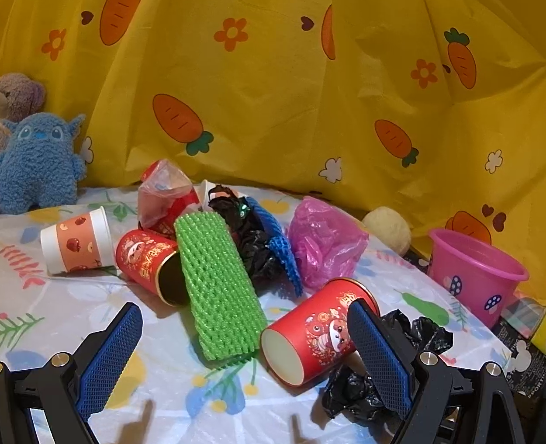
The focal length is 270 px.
At what distance from the camera does the spot at pixel (138, 36) appear? I need it in cm. No need to be exact. Digits only.
34
Now determine: the spot at pixel (347, 406) or the spot at pixel (339, 14), which is farther from the camera?
spot at pixel (339, 14)
How far do you reckon the spot at pixel (347, 406) is from the spot at pixel (339, 14)? I need it in cm. No need to be exact. Digits only.
73
